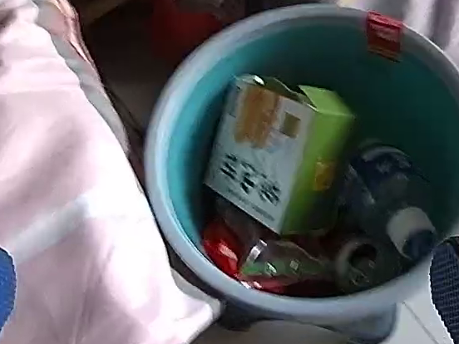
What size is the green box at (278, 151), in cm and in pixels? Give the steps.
Actual size ≈ 10.3 cm
Edges: (264, 224), (291, 87)
Size in pixels = √((291 − 264)² + (224 − 87)²) = 140 px
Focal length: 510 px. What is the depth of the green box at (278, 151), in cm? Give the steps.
Depth = focal length × actual size ÷ size in pixels = 510 × 10.3 ÷ 140 = 37.5 cm
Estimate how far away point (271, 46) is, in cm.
40.7
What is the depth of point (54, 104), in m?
0.31
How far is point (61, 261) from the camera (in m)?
0.24
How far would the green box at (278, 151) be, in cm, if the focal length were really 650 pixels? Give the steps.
Depth = focal length × actual size ÷ size in pixels = 650 × 10.3 ÷ 140 = 47.8 cm
